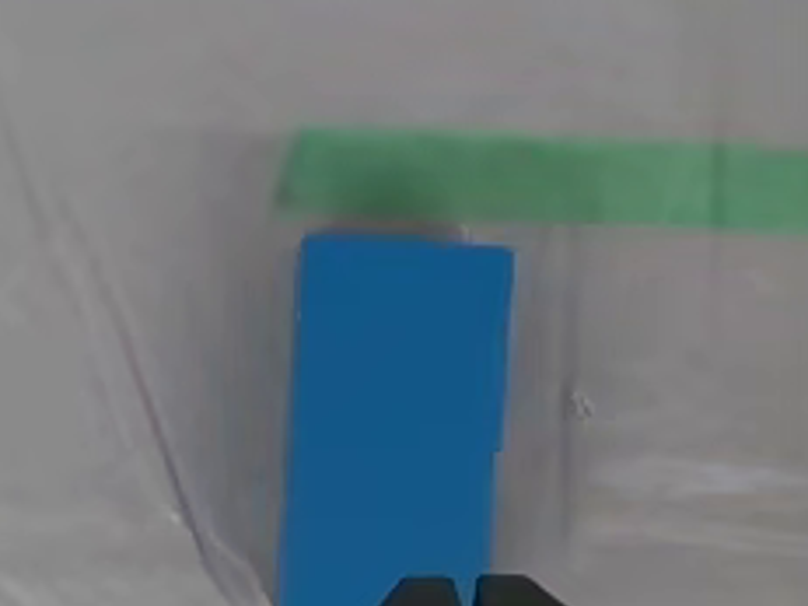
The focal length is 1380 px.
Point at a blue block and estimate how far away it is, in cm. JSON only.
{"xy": [397, 443], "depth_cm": 25.9}
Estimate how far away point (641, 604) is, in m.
0.30
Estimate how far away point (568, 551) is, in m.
0.30
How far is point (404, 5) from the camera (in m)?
0.29
